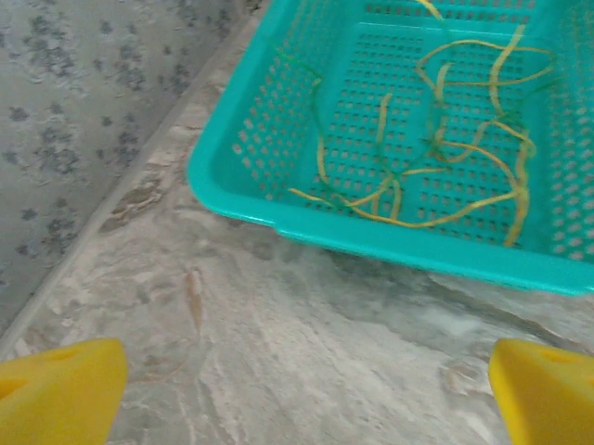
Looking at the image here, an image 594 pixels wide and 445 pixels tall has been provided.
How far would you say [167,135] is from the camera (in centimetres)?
36.6

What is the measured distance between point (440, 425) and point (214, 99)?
1.149ft

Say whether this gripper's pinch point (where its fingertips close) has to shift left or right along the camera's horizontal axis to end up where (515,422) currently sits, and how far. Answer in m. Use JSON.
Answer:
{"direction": "right", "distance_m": 0.049}

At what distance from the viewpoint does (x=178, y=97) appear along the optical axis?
453 millimetres

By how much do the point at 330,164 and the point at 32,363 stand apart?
0.274 m

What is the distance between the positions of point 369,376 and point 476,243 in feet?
0.405

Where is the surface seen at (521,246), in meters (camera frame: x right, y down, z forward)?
(0.163, 0.017, 0.267)

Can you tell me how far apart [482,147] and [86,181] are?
377mm

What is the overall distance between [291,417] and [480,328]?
139mm

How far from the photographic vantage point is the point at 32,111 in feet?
0.972

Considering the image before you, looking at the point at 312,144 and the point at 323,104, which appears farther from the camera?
the point at 323,104

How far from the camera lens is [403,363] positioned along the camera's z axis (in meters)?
0.241

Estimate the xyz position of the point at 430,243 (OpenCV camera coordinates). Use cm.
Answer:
(5.9, 0.9, 16.7)

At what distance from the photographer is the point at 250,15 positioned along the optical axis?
1.551 feet

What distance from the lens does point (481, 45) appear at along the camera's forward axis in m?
0.374

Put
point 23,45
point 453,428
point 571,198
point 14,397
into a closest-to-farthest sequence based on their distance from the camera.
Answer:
1. point 14,397
2. point 453,428
3. point 571,198
4. point 23,45

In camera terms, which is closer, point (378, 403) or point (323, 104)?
point (378, 403)

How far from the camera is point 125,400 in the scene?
0.811ft

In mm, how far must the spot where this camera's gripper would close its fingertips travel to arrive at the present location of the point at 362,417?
166

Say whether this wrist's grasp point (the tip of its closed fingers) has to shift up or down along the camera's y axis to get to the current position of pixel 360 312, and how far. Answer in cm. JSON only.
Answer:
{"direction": "down", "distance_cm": 2.9}

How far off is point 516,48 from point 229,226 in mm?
321

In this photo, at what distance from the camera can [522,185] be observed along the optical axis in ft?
0.869

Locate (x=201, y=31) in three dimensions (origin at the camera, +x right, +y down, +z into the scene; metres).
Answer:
(-0.126, -0.244, 0.458)

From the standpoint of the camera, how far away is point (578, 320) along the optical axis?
9.55 inches

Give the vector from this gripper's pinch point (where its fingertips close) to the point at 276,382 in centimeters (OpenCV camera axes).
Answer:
(-1.8, 7.2, 15.1)

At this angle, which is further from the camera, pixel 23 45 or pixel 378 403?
pixel 23 45

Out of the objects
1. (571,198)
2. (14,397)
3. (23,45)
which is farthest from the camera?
(23,45)
